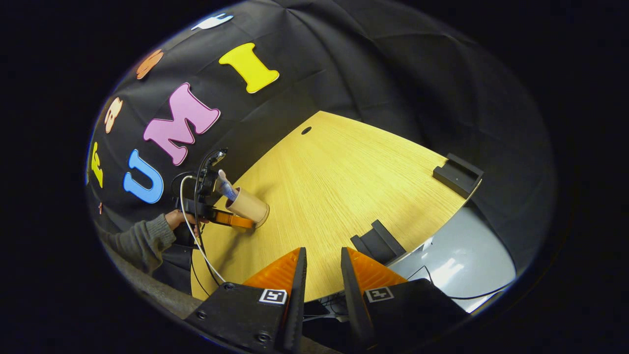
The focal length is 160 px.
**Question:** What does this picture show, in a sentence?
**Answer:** It shows a wooden table against a black backdrop with colourful letters, with my gripper in the foreground and someone's hand holding another gripper-like device on the left.

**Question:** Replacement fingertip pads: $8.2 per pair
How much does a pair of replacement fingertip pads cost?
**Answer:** A pair costs $8.2.

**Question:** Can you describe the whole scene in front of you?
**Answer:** I'm looking through a wide-angle lens at a light wooden table with black cloth hung behind it. Colourful letters are fixed to the cloth, and on the left a person's hand is holding a device with orange fingers next to a tan cylindrical container. My own gripper's orange fingers are at the bottom of the view, and there are dark blocky objects at the table's edge.

**Question:** How much distance separates the camera from the counter @ (x=344, y=181)? Use a full sentence.
**Answer:** Looking through the camera, the counter @ (x=344, y=181) is about 12.7 in away.

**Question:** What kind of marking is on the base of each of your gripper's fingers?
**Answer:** Each one has a small black-and-white square marker on it.

